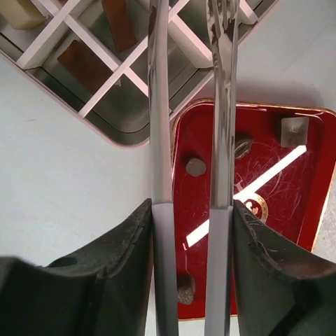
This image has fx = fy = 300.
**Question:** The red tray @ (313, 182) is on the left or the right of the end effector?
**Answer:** Right

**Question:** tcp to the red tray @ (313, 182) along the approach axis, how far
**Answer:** 112mm

